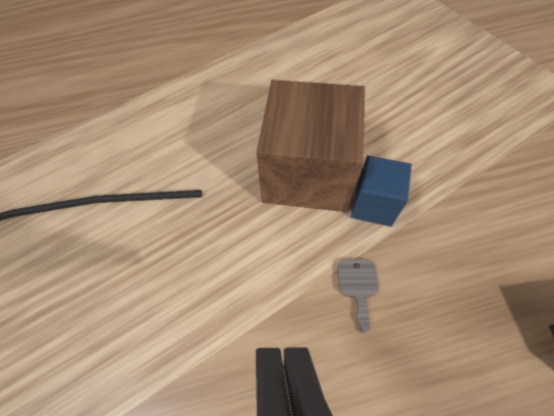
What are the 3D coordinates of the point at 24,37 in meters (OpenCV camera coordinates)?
(-0.264, -0.179, 0.350)

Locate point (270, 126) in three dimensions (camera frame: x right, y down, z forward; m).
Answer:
(-0.004, -0.048, 0.206)

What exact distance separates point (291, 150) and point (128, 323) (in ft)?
0.479

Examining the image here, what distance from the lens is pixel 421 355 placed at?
202mm

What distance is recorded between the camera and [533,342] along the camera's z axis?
0.205 m

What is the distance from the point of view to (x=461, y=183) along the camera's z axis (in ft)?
0.839

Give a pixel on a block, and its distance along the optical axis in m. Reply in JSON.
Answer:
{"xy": [381, 191], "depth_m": 0.209}

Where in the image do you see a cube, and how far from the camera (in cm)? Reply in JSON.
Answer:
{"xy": [311, 144], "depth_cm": 20.0}

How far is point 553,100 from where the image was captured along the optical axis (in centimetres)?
29.2

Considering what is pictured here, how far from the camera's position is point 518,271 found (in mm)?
225

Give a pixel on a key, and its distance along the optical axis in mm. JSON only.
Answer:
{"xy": [358, 286], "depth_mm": 217}

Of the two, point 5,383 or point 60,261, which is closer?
point 5,383

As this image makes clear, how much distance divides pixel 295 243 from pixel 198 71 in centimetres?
19.2

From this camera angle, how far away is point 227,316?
0.698 feet

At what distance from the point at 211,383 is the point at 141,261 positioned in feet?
0.299

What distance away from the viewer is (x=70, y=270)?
228 millimetres

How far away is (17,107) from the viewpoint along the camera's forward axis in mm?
302

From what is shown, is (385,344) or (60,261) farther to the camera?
(60,261)

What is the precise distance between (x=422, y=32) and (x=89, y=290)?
36.1 cm
